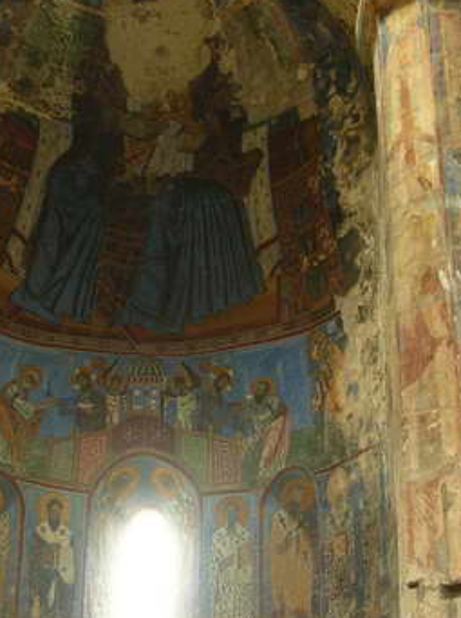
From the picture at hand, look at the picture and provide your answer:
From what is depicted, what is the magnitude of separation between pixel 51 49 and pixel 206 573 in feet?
16.7

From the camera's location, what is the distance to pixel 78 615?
10.2m

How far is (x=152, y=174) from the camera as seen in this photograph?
11568 millimetres

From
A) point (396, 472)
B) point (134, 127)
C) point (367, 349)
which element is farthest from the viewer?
point (134, 127)

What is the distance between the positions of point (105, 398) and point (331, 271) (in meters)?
2.52

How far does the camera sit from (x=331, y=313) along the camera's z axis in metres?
10.2

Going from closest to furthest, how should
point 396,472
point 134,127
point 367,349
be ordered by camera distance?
point 396,472 < point 367,349 < point 134,127

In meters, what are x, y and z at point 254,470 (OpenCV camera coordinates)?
(0.21, 1.46, 10.50)

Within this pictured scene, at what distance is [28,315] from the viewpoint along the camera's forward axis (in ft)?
35.5

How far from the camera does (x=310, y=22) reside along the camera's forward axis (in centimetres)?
1047

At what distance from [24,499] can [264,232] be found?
3.33 meters

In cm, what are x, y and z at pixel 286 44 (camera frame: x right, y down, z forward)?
(51, -242, 1070)

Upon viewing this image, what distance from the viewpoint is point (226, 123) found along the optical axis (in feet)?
37.1

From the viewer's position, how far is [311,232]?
34.5 feet

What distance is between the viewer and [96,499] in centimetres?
1068

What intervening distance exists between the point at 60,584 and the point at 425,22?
574 cm

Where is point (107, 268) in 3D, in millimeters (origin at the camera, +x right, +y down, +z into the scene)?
(-1201, -397, 11330)

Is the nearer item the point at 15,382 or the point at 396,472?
the point at 396,472

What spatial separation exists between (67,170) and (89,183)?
10.6 inches

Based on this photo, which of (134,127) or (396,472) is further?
(134,127)

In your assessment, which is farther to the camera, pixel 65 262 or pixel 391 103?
pixel 65 262

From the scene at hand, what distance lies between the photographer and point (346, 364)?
991 centimetres

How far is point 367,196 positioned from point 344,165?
0.49 meters
